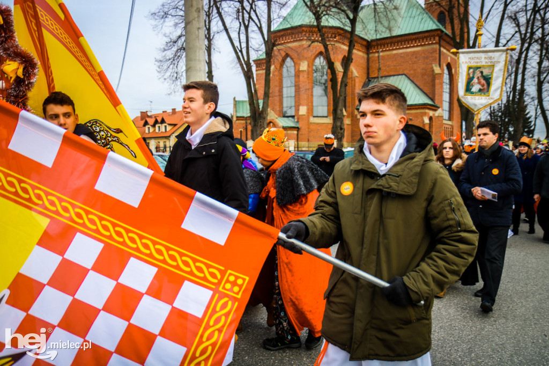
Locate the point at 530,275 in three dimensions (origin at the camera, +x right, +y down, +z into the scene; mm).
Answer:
(3929, 1420, 6191)

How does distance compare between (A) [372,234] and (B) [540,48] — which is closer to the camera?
(A) [372,234]

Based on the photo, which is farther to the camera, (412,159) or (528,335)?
(528,335)

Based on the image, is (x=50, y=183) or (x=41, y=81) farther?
(x=41, y=81)

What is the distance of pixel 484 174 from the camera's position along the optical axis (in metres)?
5.18

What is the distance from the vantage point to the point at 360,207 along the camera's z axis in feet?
6.93

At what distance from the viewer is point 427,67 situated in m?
37.1

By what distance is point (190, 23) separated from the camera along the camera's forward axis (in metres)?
5.76

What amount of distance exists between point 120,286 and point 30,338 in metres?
0.47

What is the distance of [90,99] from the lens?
134 inches

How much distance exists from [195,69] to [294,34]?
2976cm

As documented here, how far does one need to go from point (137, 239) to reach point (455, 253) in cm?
164

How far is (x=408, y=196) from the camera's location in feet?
6.61

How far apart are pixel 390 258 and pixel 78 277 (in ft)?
5.27

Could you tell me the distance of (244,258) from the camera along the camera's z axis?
2291mm

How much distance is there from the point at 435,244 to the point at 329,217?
1.90ft

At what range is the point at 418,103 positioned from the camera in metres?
35.5

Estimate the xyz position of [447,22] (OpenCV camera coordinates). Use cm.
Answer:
(1916, -1768, 4456)

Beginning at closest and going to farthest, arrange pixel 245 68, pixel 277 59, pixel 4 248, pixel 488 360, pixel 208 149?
pixel 4 248 → pixel 208 149 → pixel 488 360 → pixel 245 68 → pixel 277 59

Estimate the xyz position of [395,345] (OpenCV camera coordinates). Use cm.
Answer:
(60, 80, 199)

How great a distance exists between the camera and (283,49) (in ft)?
112

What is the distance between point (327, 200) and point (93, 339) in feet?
4.76

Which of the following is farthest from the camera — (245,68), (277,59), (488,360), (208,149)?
(277,59)
